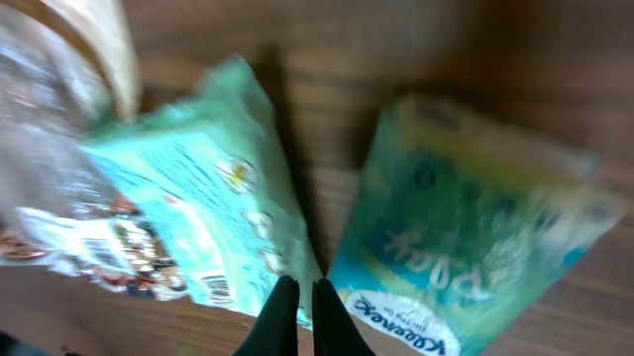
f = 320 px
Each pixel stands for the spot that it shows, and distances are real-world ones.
Operator: How far does the point at (324, 249) sit from the point at (18, 310)?
Robot: 19.2 inches.
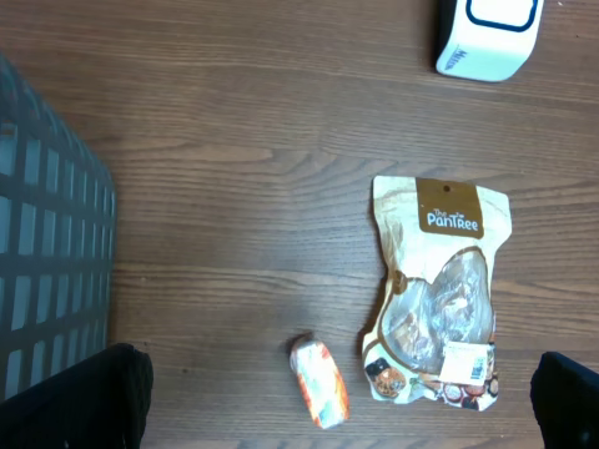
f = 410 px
Operator: How far does the point at (51, 122) sit from the point at (246, 40)?
Robot: 9.7 inches.
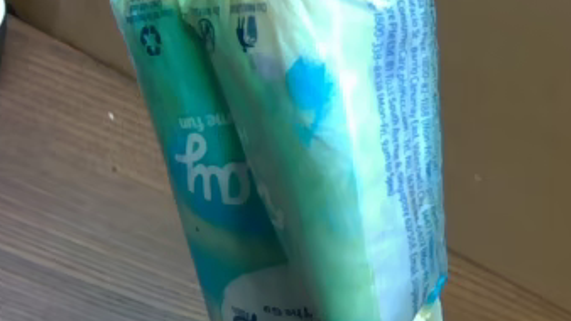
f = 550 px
Operator: How far does the point at (416, 181) sit from the point at (245, 164)?
Robot: 1.1 inches.
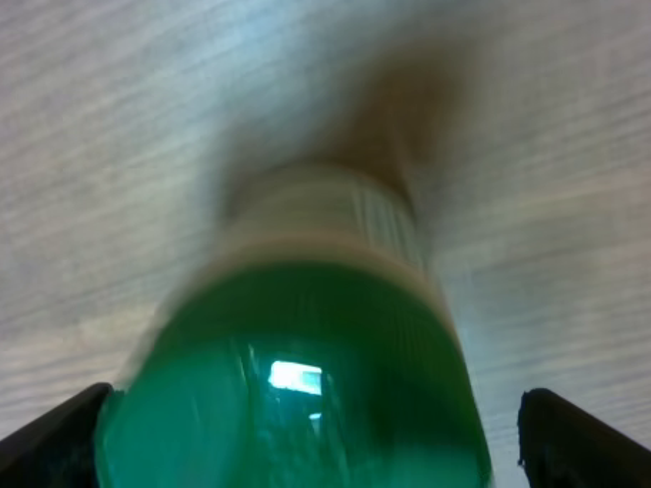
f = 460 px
Operator: How far does the point at (381, 413) sit from the point at (481, 330)?
Robot: 3.9 inches.
